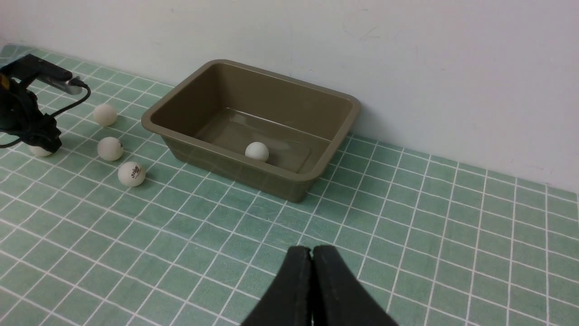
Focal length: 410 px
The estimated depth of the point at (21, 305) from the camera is 52.3 cm.
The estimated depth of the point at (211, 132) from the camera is 77.1 cm.
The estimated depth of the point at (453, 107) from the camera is 66.2 cm.
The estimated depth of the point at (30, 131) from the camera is 62.2 cm.
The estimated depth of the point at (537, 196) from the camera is 67.2 cm.
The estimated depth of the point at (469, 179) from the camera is 69.7 cm.
